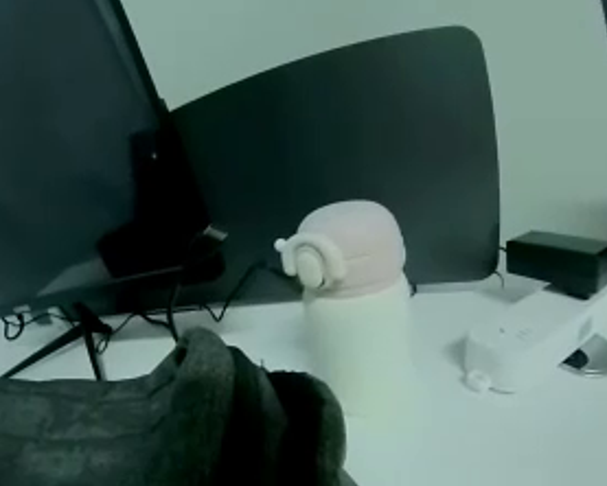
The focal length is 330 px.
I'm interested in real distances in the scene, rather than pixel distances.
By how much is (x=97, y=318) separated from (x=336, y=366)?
41.9cm

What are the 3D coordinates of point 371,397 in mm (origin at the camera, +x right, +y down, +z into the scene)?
(49, 99, 205)

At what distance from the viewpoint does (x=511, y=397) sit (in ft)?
0.665

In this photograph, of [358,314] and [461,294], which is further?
[461,294]

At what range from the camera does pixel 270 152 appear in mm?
354

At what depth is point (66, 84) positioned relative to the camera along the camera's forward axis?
0.214m

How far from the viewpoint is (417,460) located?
0.553ft

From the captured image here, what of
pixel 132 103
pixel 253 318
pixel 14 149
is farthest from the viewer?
pixel 253 318

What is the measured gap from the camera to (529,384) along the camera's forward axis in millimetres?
205

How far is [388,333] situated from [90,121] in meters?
0.255

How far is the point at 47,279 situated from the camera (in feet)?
0.978

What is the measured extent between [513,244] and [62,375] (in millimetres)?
538

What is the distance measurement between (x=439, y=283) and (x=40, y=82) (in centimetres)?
41.2

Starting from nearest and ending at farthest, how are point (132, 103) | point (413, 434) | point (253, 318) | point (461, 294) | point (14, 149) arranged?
point (413, 434)
point (132, 103)
point (14, 149)
point (461, 294)
point (253, 318)

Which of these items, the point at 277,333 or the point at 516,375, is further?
the point at 277,333

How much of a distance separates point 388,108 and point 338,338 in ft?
0.735

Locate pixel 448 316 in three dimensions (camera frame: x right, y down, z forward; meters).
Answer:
(0.143, 0.065, 0.320)

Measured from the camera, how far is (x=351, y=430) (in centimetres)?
20.0

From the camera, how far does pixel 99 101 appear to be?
0.710 ft

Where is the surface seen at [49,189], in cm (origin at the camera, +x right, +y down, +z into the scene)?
(-21.8, -6.3, 25.2)

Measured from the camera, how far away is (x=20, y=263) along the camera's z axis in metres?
0.298

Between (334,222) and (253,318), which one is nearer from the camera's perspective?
(334,222)

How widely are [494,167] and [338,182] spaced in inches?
5.77
